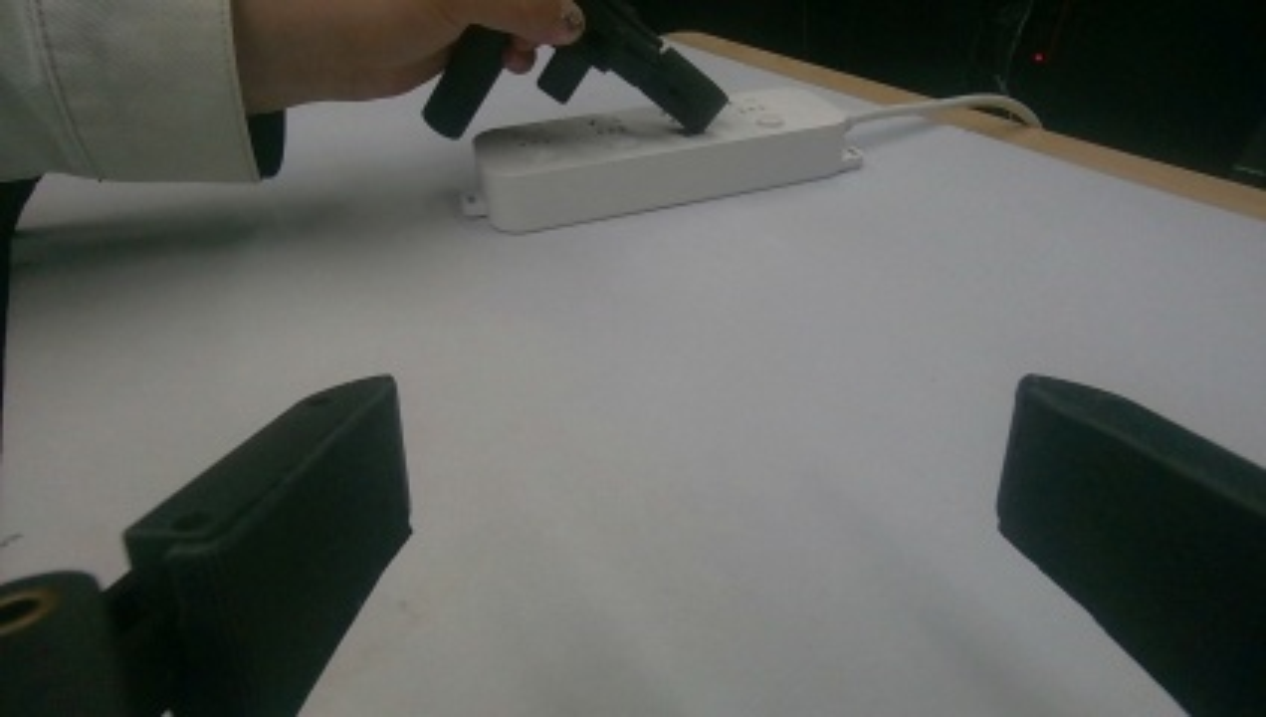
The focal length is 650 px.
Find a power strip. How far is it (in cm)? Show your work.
Location: (574, 171)
Edge pixels: (483, 185), (842, 125)
Size in the image = √((842 − 483)² + (185 − 125)²) = 364 px
Real size ≈ 19.3 cm
Depth = focal length × real size ÷ size in the image = 650 × 19.3 ÷ 364 = 34.5 cm
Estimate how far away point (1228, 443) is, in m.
0.206
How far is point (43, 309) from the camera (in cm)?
28.3
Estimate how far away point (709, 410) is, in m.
0.223
